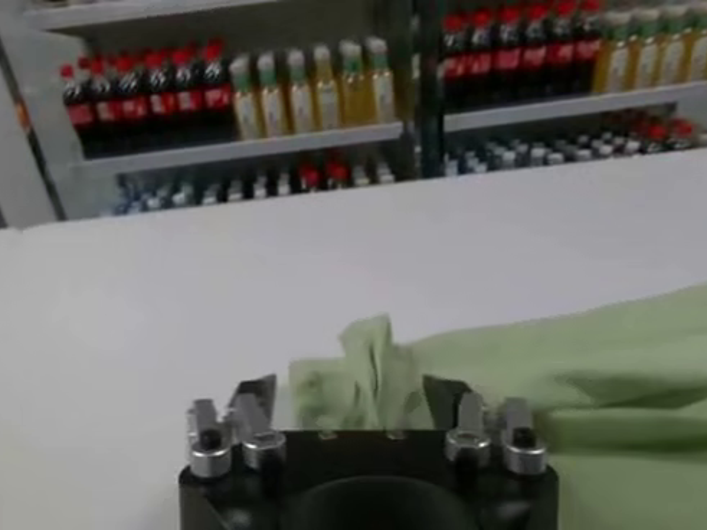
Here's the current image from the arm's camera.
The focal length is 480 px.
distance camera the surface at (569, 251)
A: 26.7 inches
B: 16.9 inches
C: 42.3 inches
B
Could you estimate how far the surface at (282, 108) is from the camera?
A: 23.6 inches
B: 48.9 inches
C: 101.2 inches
B
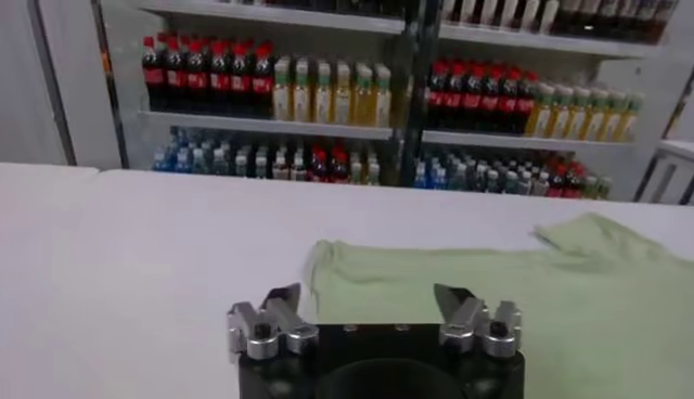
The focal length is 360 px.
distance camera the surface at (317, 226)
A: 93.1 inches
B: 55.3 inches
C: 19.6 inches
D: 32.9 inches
C
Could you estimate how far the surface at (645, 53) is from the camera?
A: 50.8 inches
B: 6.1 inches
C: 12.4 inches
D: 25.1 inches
A
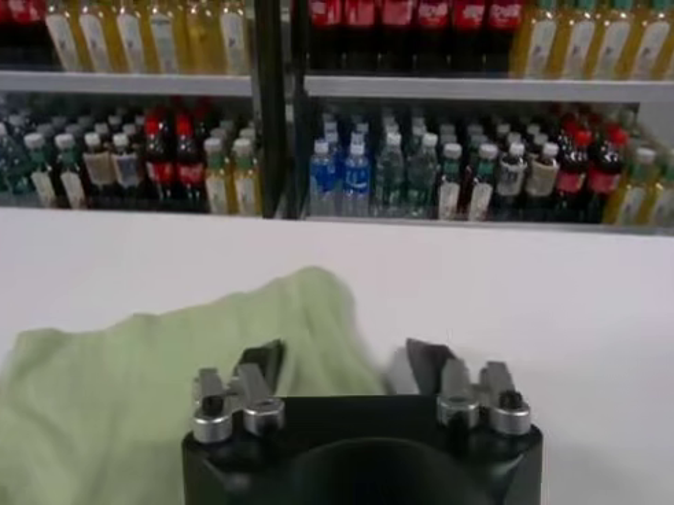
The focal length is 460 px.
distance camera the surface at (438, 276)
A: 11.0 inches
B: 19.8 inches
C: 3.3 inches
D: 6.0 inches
A
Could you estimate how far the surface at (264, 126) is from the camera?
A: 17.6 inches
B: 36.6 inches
B
